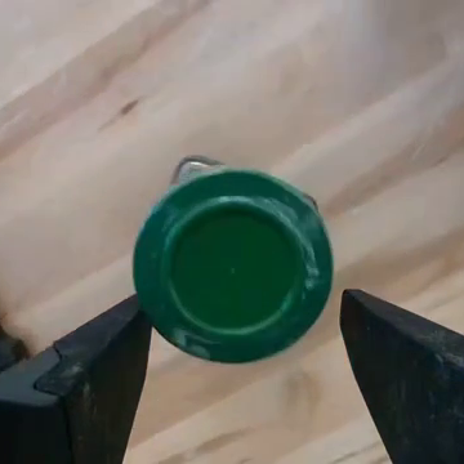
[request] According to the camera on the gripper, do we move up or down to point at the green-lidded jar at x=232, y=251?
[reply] up
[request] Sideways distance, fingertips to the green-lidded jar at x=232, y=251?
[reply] 0.004 m to the left
